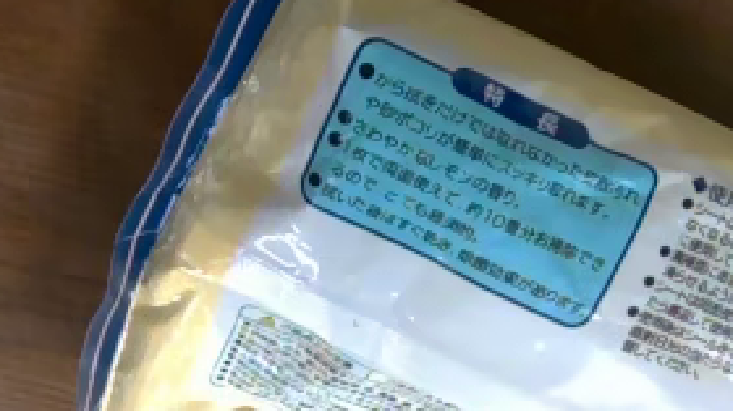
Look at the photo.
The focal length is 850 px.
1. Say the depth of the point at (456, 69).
About 14.8 centimetres.
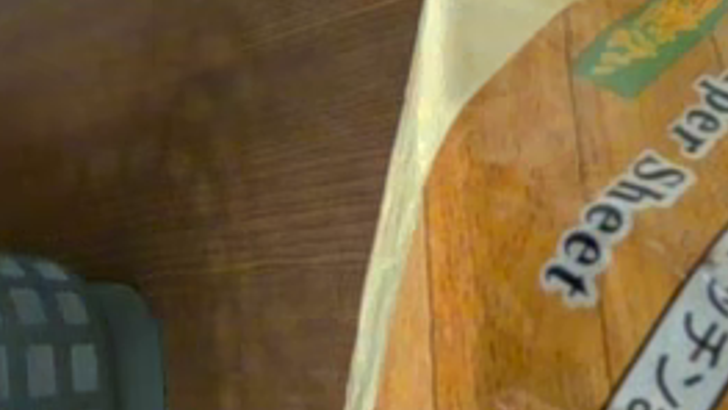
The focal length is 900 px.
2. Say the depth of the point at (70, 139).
About 52.4 centimetres.
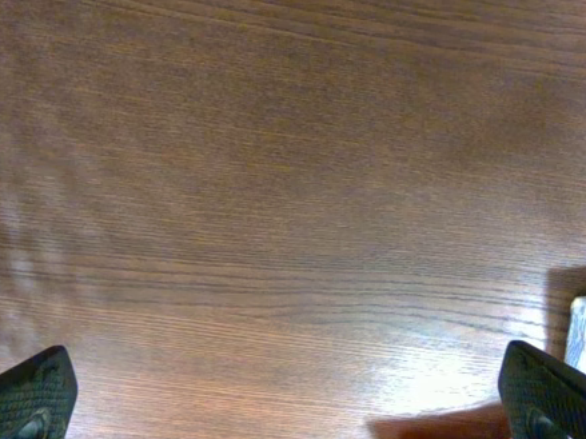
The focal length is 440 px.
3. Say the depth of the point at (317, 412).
About 30.0 centimetres.
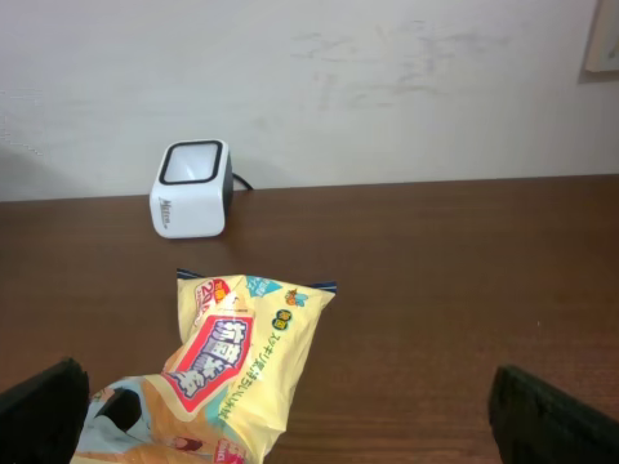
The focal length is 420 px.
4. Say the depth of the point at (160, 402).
About 23.3 centimetres.
